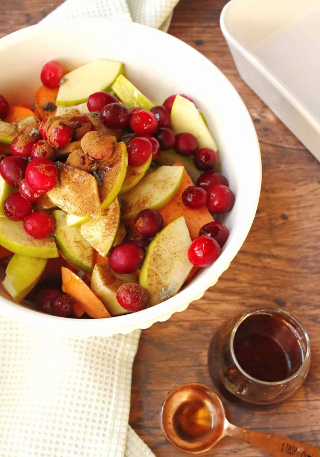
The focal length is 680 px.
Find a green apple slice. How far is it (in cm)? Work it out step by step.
Pixel: (166, 262)
Endpoints: (153, 305), (182, 216)
Span in pixels = sqrt((182 - 153)**2 + (305 - 216)**2) = 94 px
Actual span ~ 4.9 cm
Distance = focal length * actual span / span in pixels = 680 * 4.9 / 94 = 35.4 cm
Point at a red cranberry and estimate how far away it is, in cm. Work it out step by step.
Pixel: (41, 174)
Endpoints: (35, 157), (47, 191)
Span in pixels = sqrt((47 - 35)**2 + (191 - 157)**2) = 36 px
Actual span ~ 1.8 cm
Distance = focal length * actual span / span in pixels = 680 * 1.8 / 36 = 34.0 cm
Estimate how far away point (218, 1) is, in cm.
48.6
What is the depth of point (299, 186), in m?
0.442
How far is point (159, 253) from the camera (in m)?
0.362
